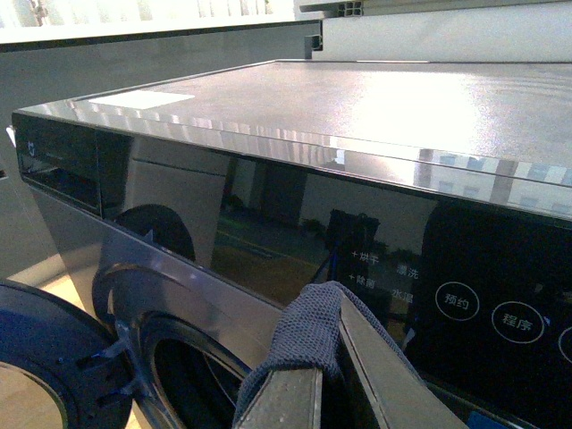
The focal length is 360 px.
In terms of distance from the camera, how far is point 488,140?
0.219 m

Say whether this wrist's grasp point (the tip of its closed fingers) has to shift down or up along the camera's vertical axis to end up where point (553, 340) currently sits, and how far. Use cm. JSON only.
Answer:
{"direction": "down", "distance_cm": 2.7}

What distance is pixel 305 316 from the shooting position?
8.3 centimetres

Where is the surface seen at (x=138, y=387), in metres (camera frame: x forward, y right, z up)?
(0.070, -0.029, -0.033)

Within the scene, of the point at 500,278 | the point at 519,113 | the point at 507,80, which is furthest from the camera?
the point at 507,80

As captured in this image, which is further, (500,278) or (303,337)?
(500,278)

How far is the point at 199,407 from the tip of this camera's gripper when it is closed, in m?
0.565

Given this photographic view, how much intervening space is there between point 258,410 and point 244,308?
222 mm

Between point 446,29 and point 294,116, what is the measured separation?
1.488ft

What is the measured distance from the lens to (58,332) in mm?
469

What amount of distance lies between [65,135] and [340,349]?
36.8 centimetres

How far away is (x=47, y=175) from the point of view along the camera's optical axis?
1.281ft

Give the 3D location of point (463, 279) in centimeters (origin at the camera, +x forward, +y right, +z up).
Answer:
(15.7, 7.8, -2.7)

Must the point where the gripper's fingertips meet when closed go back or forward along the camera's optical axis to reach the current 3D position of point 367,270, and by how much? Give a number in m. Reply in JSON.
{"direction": "forward", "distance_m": 0.085}

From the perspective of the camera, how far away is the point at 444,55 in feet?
1.991

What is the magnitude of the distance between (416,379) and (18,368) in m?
0.556

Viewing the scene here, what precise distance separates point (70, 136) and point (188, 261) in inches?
6.90

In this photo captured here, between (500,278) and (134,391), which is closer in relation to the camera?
(134,391)

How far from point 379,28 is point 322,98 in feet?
1.288

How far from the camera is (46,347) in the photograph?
0.464 meters

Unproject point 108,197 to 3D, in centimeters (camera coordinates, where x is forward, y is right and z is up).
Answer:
(33.5, -16.8, 2.0)

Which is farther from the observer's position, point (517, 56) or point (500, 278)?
point (517, 56)

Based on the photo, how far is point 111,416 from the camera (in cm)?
6.1

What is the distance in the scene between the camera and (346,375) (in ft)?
0.242

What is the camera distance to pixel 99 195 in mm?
343

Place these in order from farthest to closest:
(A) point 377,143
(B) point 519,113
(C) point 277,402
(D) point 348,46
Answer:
(D) point 348,46, (B) point 519,113, (A) point 377,143, (C) point 277,402

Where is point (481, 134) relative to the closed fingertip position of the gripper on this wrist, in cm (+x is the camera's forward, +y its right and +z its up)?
(13.0, 11.9, 7.7)
